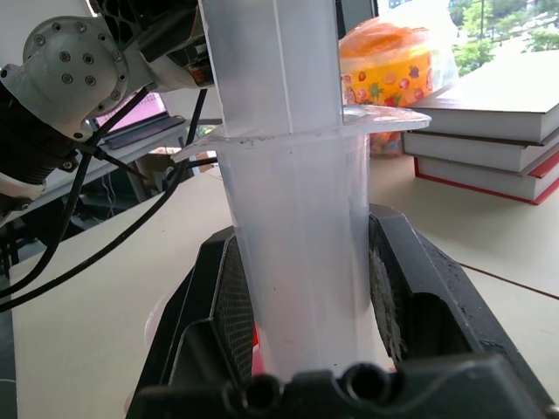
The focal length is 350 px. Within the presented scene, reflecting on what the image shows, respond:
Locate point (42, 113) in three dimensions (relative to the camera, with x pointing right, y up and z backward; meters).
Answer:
(-0.135, 0.056, -0.198)

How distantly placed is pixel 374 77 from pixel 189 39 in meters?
0.476

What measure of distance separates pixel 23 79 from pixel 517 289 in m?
0.396

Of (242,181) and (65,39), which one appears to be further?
(65,39)

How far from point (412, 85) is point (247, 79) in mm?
554

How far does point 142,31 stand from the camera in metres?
0.142

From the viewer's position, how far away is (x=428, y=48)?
0.547 metres

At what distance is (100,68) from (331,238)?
0.632 feet

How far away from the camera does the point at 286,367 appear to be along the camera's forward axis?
0.096 m

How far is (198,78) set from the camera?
0.181 metres

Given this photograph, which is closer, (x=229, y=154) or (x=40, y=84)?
(x=229, y=154)

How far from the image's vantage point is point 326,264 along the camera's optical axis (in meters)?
0.082

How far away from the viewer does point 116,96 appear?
0.216 m

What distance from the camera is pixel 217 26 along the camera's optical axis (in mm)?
71

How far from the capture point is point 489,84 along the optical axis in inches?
19.29

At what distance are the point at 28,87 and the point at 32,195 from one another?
0.231ft

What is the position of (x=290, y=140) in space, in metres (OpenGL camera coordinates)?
(0.003, 0.014, -0.070)

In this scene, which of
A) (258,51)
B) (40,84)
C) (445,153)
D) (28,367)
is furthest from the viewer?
(445,153)

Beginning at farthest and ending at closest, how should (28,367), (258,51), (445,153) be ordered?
(445,153)
(28,367)
(258,51)

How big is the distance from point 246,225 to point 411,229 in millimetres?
38

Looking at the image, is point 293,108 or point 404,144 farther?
point 404,144

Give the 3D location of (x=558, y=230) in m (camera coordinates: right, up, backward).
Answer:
(0.300, -0.021, -0.360)

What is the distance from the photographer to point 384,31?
51.7cm
